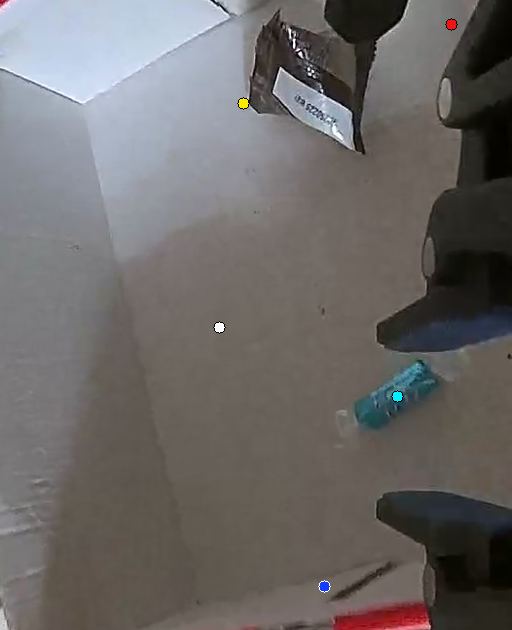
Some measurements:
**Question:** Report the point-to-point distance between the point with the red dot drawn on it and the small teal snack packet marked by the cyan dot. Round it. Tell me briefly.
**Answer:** ~16 centimetres

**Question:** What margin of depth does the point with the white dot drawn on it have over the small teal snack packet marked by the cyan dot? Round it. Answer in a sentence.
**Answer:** That's about 5 centimetres.

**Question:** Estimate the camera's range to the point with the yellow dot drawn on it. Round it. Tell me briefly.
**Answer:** Estimated at 34 centimetres.

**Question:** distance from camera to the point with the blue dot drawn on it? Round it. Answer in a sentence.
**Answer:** The point with the blue dot drawn on it sits about 26 centimetres away.

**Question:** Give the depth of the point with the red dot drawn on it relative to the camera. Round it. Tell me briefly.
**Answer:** Looks like 30 centimetres.

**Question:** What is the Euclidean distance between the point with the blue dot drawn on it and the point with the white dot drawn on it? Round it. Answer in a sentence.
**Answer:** My estimate is 13 centimetres.

